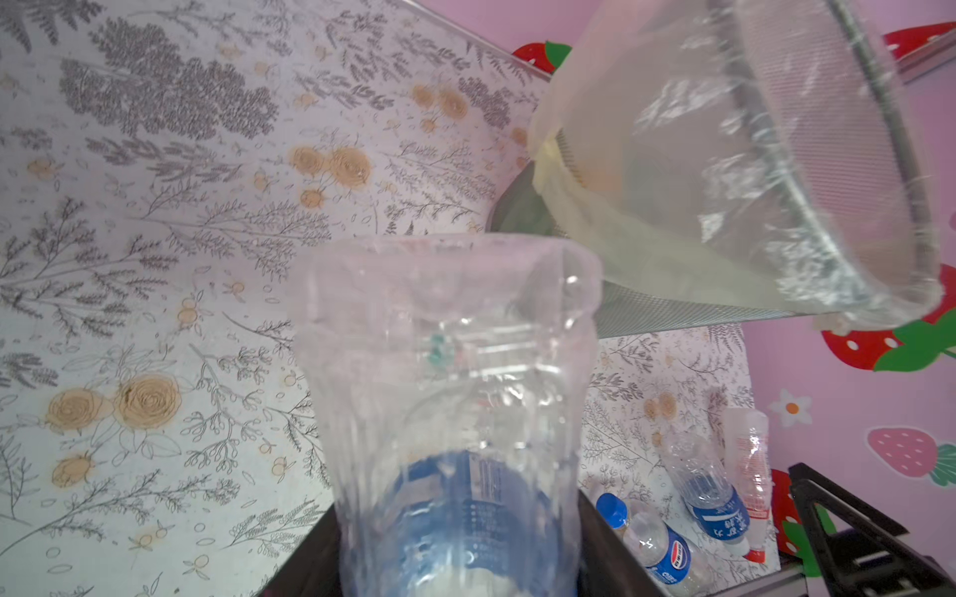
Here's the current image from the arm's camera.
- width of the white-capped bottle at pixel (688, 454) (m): 0.06
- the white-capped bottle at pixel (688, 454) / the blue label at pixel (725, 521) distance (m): 0.08
